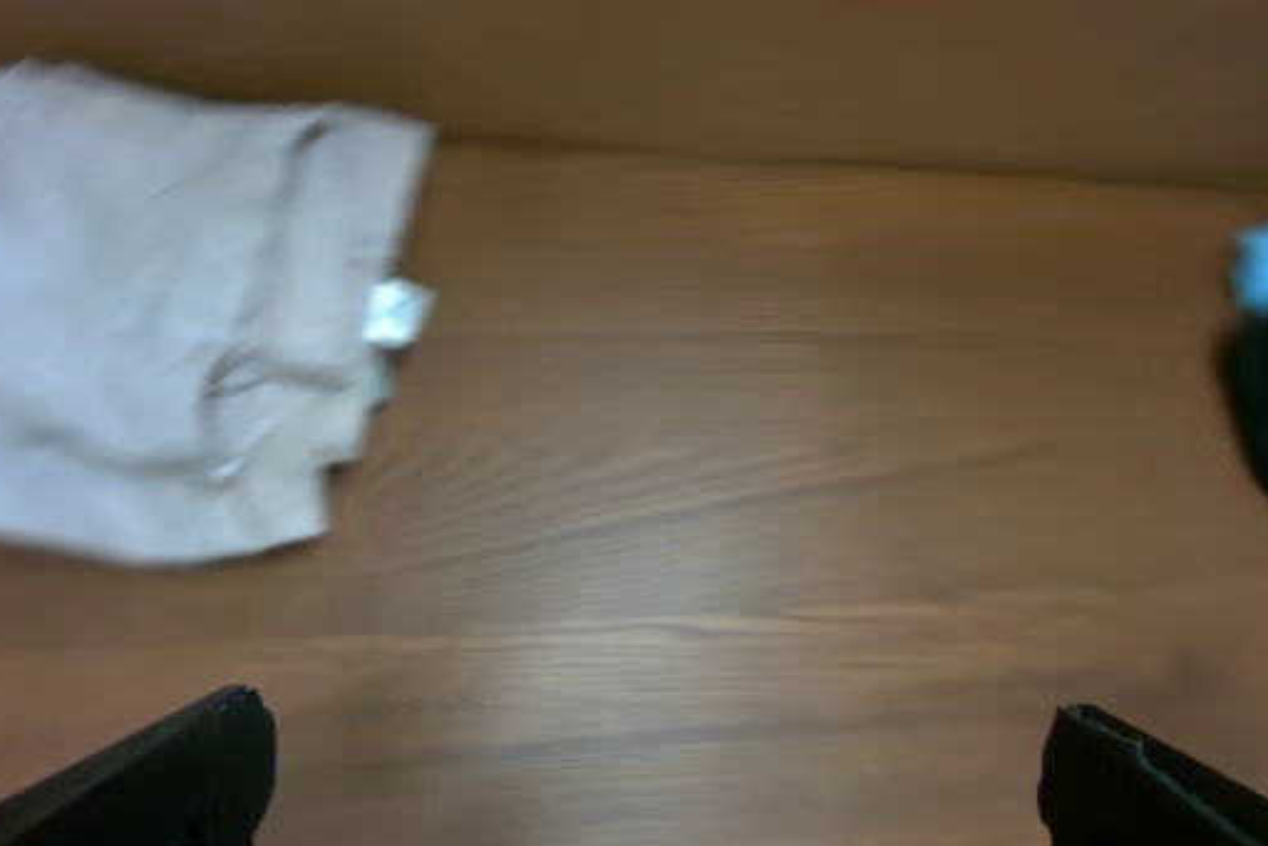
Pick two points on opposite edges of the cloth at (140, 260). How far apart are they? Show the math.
Real span ≈ 27.0 cm
Endpoints: (92, 553), (167, 96)
Apparent span = √((167 - 92)² + (553 - 96)²) = 463 px
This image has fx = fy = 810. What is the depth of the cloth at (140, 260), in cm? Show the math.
Distance = focal length × real span / apparent span = 810 × 27.0 / 463 = 47.2 cm
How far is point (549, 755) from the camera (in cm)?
50.2
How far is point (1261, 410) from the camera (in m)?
0.68
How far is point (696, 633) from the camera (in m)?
0.54
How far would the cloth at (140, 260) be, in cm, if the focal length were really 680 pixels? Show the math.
Distance = focal length × real span / apparent span = 680 × 27.0 / 463 = 39.7 cm
